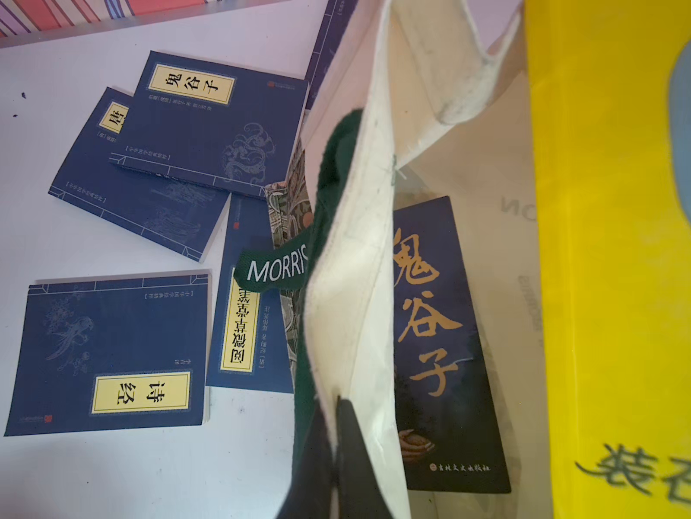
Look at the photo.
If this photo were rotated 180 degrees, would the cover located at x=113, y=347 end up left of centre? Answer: no
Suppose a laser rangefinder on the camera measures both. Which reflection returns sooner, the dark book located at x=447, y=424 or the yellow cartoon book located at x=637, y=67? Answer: the yellow cartoon book
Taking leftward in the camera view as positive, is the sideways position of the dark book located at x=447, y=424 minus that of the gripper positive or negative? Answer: negative
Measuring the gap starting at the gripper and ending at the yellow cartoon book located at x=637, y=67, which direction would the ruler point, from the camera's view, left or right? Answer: right
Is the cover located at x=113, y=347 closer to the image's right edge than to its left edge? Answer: no
